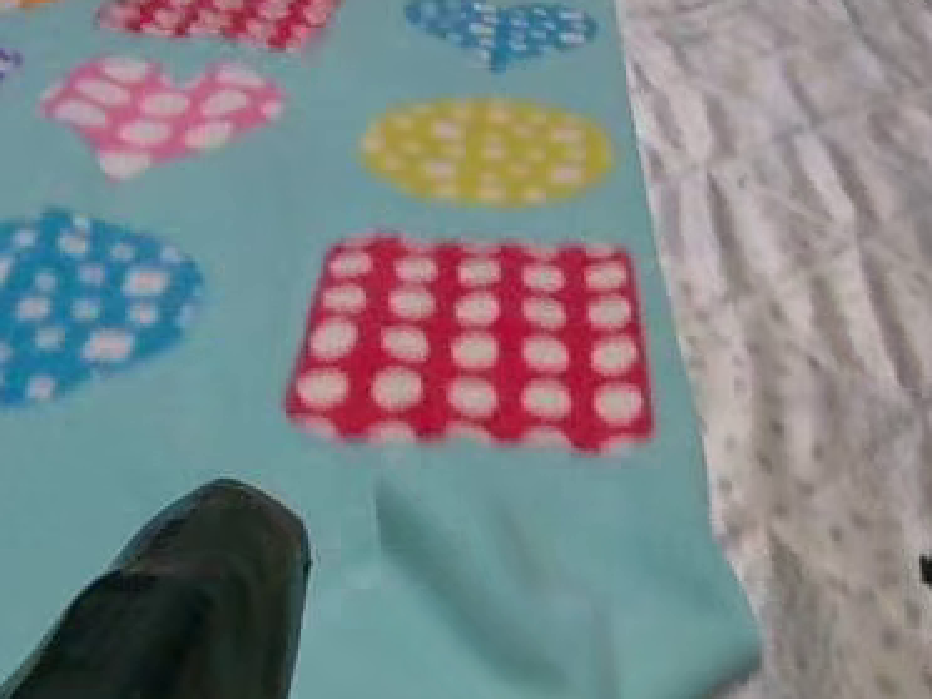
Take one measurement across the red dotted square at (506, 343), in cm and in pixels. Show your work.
Physical size: about 13.5 cm
Edges: (307, 333), (645, 351)
Size in pixels = sqrt((645 - 307)^2 + (351 - 333)^2) = 338 px
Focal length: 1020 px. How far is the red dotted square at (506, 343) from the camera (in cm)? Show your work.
Distance from the camera = focal length * physical size / size in pixels = 1020 * 13.5 / 338 = 40.7 cm
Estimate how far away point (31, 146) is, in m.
0.494
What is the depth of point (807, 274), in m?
0.478
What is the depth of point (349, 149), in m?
0.524
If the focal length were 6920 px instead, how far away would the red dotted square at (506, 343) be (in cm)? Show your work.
Distance from the camera = focal length * physical size / size in pixels = 6920 * 13.5 / 338 = 276.4 cm
